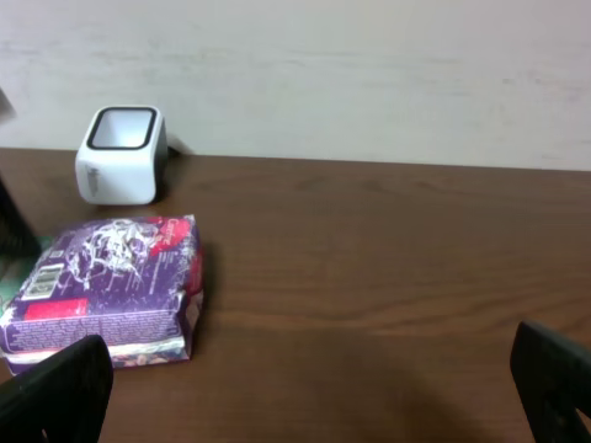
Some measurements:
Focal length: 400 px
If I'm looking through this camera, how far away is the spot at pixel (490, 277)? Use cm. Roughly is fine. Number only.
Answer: 38
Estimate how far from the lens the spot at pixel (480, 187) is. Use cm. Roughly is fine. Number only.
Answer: 55
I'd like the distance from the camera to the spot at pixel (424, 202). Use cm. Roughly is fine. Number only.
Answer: 51
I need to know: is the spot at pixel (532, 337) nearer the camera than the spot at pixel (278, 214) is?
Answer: yes
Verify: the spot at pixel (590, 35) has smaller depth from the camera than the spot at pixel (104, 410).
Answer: no
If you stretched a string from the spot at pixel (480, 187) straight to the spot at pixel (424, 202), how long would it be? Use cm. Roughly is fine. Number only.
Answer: 10
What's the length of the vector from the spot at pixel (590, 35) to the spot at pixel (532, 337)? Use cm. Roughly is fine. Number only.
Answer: 61
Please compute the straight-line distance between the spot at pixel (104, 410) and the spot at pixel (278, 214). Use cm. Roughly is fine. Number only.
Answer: 38
